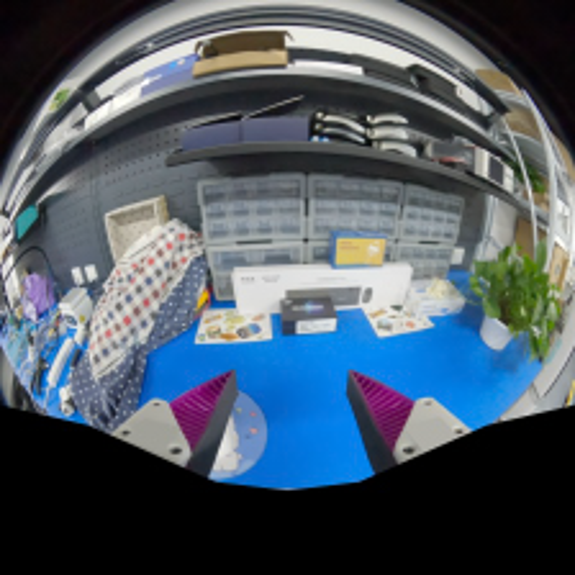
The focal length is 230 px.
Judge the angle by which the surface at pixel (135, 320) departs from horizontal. 81°
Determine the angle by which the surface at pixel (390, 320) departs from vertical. 89°
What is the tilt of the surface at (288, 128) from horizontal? 89°
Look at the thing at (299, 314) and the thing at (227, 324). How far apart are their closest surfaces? 3.4cm
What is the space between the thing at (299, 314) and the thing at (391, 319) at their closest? 12.0cm
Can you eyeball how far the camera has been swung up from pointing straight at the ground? 58°
